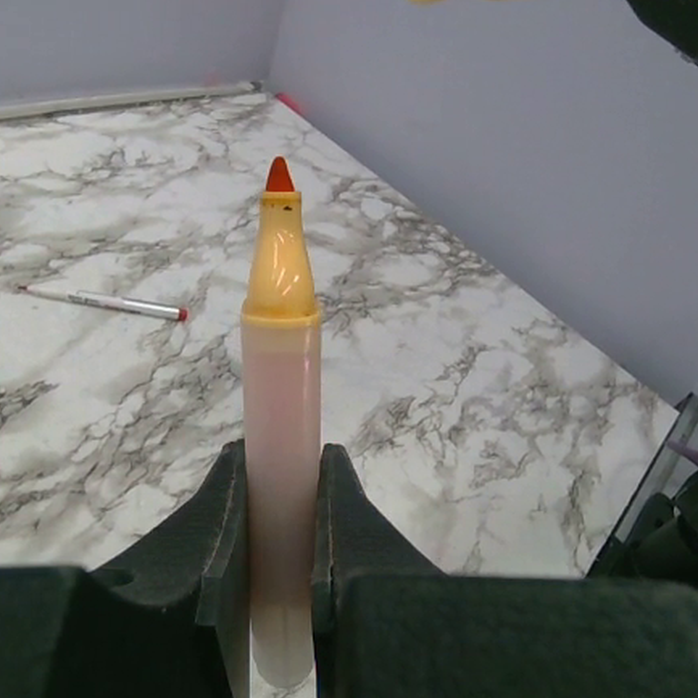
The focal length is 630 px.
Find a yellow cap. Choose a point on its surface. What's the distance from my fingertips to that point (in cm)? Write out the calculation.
Where the fingertips would meet: at (290, 460), depth: about 14.9 cm
Yellow cap: at (279, 290), depth: about 10.4 cm
Forward = object depth - fingertip depth = 10.4 - 14.9 = -4.5 cm
Right of the fingertips: about 0.0 cm
Down from the fingertips: about -3.4 cm
Distance = sqrt(forward^2 + right^2 + down^2) = sqrt((-4.5)^2 + 0.0^2 + (-3.4)^2) = 5.6 cm
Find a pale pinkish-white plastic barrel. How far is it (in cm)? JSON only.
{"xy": [279, 357], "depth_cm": 10.7}
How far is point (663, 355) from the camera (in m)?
0.753
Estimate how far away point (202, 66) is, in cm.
85.9
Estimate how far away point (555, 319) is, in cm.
77.5
